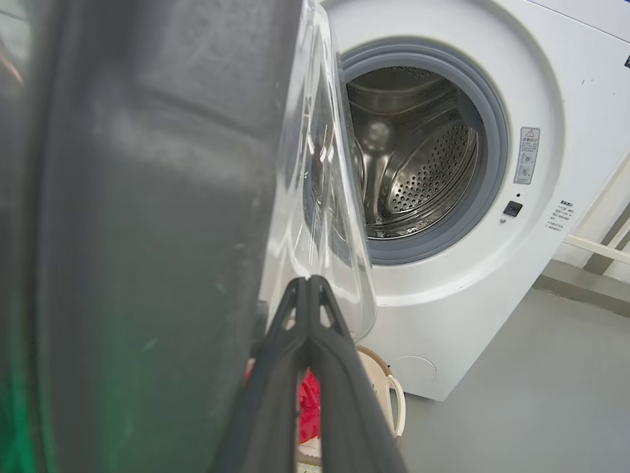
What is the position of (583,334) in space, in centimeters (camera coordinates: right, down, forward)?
(91.4, 33.5, 110.8)

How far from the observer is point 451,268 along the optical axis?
560mm

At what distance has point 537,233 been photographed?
496 millimetres

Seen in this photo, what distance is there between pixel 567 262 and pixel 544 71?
1.380 metres

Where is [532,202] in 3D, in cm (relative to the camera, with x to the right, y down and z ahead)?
(32.4, -5.2, 48.8)

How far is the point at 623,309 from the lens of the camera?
1289mm

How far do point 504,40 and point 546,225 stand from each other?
0.879 ft

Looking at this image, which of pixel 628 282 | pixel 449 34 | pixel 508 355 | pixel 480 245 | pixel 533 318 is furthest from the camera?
pixel 628 282

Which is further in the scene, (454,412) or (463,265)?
(454,412)

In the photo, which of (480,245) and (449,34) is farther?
(480,245)

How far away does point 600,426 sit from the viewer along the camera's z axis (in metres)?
0.776

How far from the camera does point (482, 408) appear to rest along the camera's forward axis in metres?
0.744

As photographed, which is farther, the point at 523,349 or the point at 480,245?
the point at 523,349

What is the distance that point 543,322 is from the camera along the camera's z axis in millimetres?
1113

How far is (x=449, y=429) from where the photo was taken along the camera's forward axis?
0.677 meters

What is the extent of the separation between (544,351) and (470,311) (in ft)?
2.014

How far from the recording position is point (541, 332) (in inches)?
41.70

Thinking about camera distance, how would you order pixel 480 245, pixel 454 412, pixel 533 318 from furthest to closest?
pixel 533 318 > pixel 454 412 > pixel 480 245

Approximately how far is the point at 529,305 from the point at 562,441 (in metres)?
0.549

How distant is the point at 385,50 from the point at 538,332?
1.048 metres

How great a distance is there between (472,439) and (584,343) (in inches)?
26.91

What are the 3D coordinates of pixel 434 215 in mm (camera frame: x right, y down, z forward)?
(200, -35, 559)

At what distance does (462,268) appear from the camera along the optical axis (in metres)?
0.557
